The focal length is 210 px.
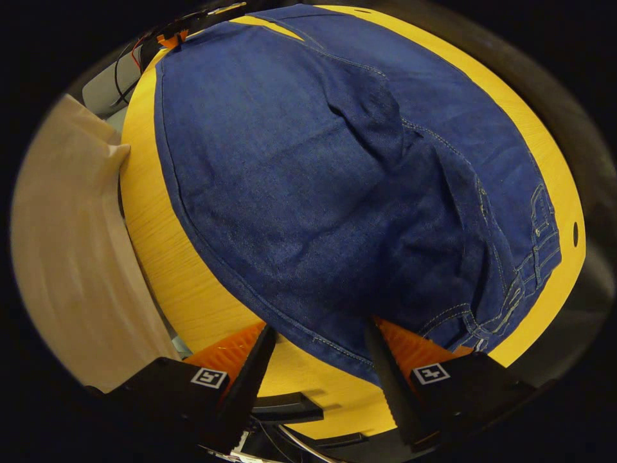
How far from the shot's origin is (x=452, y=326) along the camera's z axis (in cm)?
11.6

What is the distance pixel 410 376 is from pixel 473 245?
0.122 metres

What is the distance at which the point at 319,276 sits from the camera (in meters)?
0.125

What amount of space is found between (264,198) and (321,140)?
0.059 metres

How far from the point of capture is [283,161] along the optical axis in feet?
0.417

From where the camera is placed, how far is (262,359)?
9.9 cm

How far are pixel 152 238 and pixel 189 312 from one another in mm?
75

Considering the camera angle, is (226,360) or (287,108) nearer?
(226,360)

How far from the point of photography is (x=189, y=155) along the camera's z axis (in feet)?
0.429

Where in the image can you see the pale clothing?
[67,257]

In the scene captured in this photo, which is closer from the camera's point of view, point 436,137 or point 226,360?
point 226,360

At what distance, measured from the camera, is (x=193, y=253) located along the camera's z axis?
5.29 inches

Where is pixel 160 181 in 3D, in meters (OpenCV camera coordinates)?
(-0.123, -0.048, 0.135)

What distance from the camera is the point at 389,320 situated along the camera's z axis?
4.71 inches

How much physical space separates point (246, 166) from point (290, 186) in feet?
0.111

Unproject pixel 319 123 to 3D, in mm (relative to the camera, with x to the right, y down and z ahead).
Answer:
(7, -90, 133)

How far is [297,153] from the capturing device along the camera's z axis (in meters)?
0.127

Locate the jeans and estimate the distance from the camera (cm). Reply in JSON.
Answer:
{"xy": [305, 173], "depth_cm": 12.7}
